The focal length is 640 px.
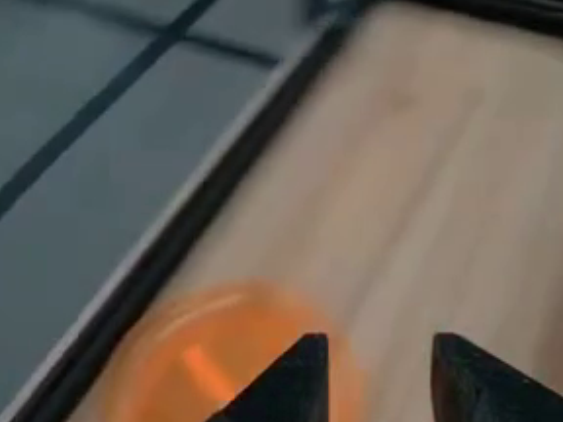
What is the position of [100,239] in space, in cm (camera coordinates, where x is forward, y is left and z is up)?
(165.6, 45.8, -7.5)

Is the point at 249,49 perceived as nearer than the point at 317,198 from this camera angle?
No

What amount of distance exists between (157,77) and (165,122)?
0.691 feet

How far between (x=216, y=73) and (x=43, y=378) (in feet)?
5.660

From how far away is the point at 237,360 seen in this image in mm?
405

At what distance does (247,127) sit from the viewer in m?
0.516

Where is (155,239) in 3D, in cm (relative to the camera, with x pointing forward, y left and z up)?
(45.4, 8.8, -2.1)

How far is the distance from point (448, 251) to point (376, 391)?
119 mm

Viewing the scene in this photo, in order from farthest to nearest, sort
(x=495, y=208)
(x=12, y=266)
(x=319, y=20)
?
(x=12, y=266)
(x=319, y=20)
(x=495, y=208)

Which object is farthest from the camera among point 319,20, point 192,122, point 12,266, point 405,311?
point 192,122

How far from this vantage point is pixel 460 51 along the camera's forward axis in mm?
578

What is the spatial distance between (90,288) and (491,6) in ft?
1.436

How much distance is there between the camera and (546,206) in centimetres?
45.5

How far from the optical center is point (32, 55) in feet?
7.174

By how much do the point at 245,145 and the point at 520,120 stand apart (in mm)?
226

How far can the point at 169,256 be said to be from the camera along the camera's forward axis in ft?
1.473

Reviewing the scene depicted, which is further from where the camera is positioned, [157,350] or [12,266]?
[12,266]

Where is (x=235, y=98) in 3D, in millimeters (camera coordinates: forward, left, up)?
(1952, 133, 334)

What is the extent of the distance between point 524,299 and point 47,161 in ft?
5.498

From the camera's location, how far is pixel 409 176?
0.487 metres

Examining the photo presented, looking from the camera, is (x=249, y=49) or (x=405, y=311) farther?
(x=249, y=49)

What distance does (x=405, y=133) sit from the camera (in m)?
0.517

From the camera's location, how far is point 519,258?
428 mm
